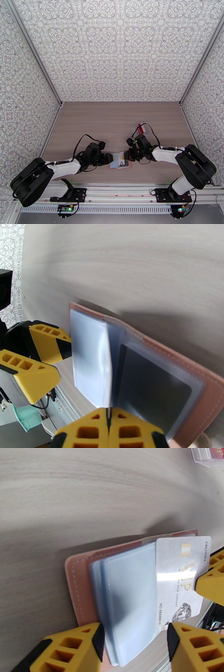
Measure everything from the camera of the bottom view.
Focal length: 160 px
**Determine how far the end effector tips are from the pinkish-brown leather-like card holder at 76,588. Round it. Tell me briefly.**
The pinkish-brown leather-like card holder at 76,588 is 5 cm away.

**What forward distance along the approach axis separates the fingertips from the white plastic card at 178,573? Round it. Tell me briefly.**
Estimated 5 cm.

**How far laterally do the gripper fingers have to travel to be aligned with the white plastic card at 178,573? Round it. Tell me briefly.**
About 4 cm to the right, I think.

